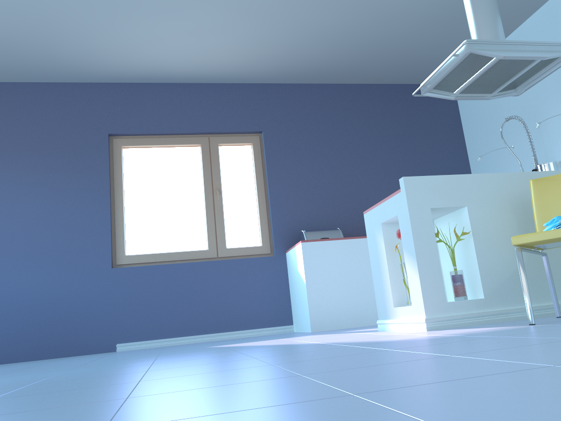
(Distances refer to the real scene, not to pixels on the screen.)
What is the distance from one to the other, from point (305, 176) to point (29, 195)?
2.53m

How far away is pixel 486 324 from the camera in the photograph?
2.47 meters

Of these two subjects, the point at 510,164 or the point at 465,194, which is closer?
the point at 465,194

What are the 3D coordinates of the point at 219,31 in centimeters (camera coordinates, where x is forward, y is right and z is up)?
(404, -50, 149)

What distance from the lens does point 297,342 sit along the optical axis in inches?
103

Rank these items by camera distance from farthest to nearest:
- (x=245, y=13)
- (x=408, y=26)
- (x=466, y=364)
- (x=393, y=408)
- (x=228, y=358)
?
(x=408, y=26) → (x=245, y=13) → (x=228, y=358) → (x=466, y=364) → (x=393, y=408)

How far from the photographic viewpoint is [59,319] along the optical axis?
410 cm

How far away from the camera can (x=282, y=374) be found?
1199mm

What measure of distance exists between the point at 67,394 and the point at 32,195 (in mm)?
3519

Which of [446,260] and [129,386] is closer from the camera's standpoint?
[129,386]

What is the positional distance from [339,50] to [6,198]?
10.7 ft

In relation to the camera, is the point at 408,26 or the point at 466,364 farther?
the point at 408,26

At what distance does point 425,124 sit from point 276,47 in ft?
6.32

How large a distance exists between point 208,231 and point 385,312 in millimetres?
2165

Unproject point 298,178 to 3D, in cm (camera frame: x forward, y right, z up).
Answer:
(483, 18, 31)

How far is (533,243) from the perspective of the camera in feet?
6.82

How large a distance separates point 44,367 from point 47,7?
252 cm

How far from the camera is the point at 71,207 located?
4.33m

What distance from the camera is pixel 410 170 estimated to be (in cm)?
510

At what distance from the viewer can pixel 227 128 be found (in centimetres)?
480

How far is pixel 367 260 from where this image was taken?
4139 mm

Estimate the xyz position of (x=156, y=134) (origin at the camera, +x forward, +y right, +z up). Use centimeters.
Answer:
(469, -119, 73)

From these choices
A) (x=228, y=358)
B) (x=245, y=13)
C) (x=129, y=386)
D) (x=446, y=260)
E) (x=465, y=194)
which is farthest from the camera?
(x=245, y=13)
